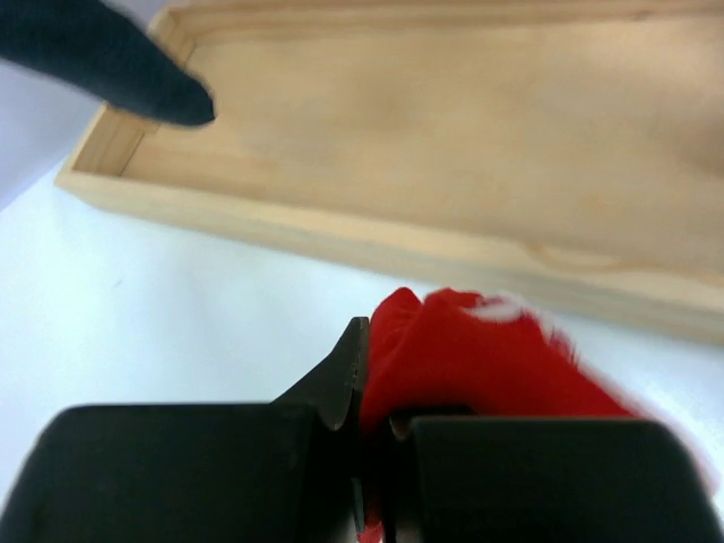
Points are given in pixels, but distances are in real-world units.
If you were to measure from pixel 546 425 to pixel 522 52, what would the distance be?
36.1cm

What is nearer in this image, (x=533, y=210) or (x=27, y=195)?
(x=533, y=210)

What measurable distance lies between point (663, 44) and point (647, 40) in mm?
11

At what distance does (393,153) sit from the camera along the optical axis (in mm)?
340

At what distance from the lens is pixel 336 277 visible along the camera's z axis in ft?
1.050

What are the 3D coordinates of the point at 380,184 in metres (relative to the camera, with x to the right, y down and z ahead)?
(0.010, -0.066, 0.333)

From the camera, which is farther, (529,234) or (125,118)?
(125,118)

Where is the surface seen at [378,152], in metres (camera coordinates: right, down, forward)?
(0.008, -0.094, 0.347)

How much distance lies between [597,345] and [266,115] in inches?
13.33

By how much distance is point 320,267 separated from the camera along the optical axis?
12.96 inches

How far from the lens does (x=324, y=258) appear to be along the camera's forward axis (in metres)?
0.325

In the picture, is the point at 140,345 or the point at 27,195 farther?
the point at 27,195

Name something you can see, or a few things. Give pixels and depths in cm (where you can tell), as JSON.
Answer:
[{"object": "bench", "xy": [136, 338], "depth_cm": 37.2}, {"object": "red sock", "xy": [474, 351]}, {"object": "wooden stand", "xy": [451, 148], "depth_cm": 32.2}]

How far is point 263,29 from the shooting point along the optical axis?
0.452 meters

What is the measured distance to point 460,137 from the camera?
1.057ft

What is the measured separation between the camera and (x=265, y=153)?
395mm

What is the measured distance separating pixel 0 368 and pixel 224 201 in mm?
309

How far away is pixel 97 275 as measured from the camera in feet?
1.396
